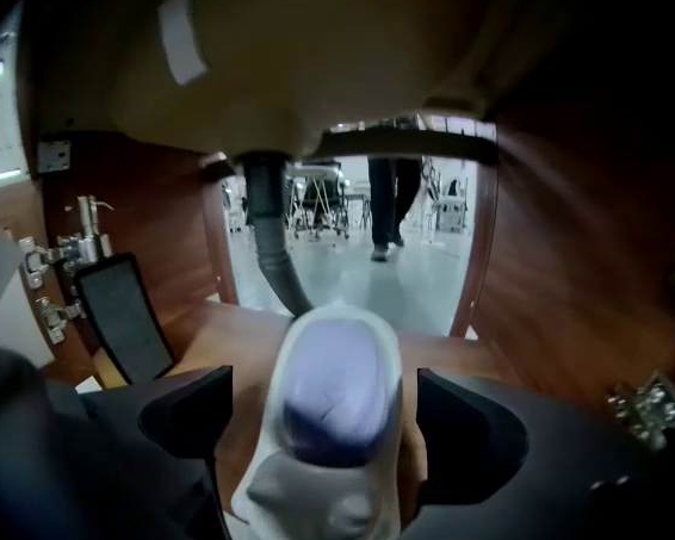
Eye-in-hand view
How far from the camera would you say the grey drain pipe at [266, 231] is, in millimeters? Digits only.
160

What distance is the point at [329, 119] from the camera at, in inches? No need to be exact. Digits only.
6

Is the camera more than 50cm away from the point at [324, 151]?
nope

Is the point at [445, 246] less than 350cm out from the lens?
yep

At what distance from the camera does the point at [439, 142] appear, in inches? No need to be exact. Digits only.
9

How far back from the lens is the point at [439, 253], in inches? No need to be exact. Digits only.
61

